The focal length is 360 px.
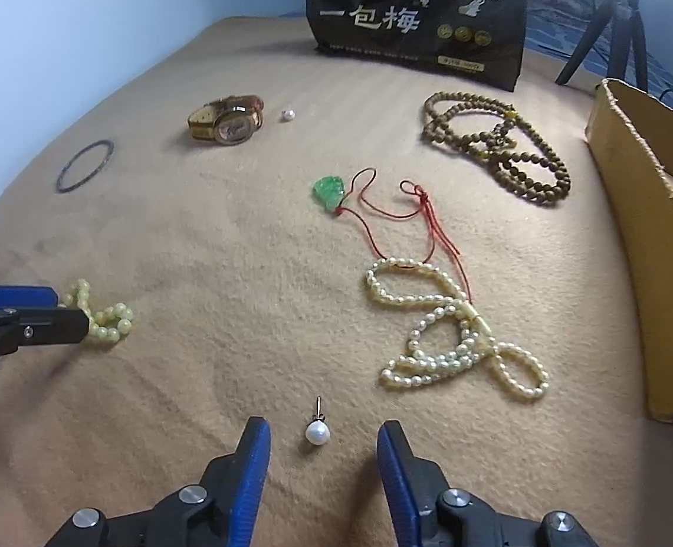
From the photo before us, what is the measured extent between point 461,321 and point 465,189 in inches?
3.73

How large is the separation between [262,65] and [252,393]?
382 mm

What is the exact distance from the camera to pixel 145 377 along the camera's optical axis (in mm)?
150

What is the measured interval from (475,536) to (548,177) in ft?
0.755

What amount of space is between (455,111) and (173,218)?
0.741ft

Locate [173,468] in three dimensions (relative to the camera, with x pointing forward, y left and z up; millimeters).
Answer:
(123, 68, -79)

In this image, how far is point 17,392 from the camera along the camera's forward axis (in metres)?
0.148

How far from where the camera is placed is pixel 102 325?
0.171 meters

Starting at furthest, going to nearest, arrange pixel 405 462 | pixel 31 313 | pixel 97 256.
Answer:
pixel 97 256 > pixel 31 313 > pixel 405 462

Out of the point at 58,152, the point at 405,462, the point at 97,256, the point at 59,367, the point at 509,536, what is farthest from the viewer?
the point at 58,152

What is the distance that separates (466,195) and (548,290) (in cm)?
7.5

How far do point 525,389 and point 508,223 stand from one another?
9.7 centimetres

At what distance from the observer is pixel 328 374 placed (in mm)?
144

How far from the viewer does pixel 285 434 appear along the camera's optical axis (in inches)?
5.12

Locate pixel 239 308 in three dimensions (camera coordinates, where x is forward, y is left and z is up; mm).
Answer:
(168, 46, -16)

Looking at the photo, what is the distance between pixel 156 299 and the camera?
17.7cm

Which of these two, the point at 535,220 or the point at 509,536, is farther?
the point at 535,220

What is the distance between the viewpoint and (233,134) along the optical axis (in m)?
0.260

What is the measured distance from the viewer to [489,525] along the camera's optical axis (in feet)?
0.195

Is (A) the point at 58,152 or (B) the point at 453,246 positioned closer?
(B) the point at 453,246

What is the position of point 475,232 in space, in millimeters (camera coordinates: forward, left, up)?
(185, -74, 24)

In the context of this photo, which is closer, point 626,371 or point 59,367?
point 626,371

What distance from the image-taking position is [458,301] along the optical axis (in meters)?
0.155
